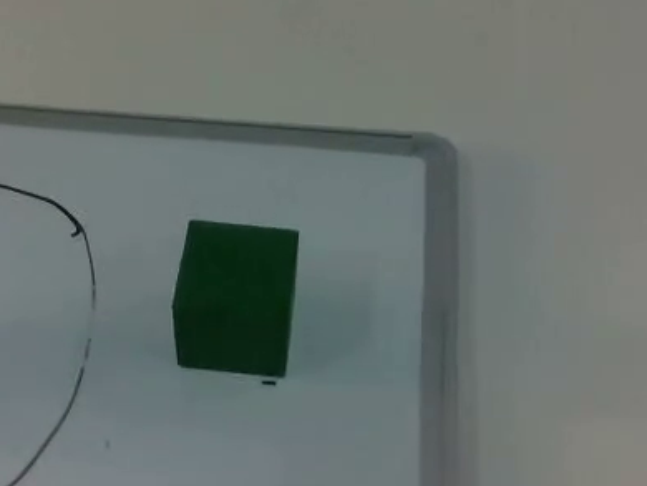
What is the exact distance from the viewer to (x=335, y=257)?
19.55 inches

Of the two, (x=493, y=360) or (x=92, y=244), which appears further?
(x=92, y=244)

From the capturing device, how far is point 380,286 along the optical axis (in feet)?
1.595

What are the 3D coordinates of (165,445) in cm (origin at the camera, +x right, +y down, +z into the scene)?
(-6.7, 8.7, 42.4)

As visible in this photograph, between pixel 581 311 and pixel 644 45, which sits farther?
pixel 644 45

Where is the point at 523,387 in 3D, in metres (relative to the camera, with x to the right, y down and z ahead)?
(0.088, 0.064, 0.454)

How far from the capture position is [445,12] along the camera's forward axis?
0.631 m

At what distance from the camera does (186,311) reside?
0.415 metres

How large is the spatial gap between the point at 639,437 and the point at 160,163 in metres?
0.271

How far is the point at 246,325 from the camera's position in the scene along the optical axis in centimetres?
42.1

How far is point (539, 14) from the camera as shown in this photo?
63.1cm

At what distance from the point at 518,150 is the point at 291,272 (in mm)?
182

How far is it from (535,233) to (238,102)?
0.180 metres

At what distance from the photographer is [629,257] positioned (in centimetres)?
50.5

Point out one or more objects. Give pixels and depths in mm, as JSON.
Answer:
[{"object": "green cube", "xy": [236, 299], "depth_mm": 416}]

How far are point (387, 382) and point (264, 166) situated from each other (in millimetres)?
147

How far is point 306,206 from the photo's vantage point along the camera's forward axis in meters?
0.519

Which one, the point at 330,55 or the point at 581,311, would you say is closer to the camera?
the point at 581,311
